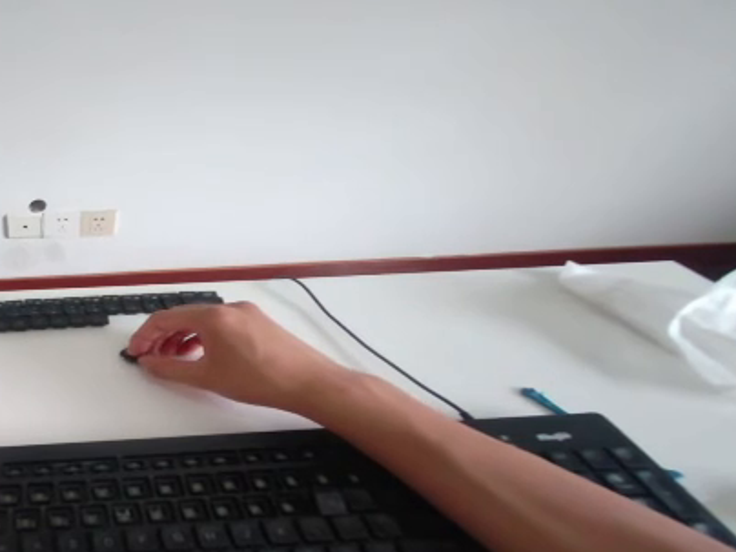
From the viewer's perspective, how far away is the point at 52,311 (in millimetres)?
430

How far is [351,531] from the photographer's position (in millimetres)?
339

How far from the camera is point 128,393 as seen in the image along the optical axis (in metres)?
0.38

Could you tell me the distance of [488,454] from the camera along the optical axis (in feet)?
1.18

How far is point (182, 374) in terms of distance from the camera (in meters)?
0.39

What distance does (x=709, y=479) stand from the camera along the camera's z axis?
50.6 cm

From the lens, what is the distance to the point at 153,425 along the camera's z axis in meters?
0.36

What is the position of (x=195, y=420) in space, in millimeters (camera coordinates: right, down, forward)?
(-96, 125, 376)

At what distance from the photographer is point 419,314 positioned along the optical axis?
0.58 m

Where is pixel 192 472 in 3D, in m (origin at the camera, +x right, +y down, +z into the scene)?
(-0.088, 0.156, 0.336)

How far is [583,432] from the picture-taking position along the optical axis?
0.47 metres

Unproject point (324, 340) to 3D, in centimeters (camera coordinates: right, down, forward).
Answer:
(-2.7, 6.7, 51.0)
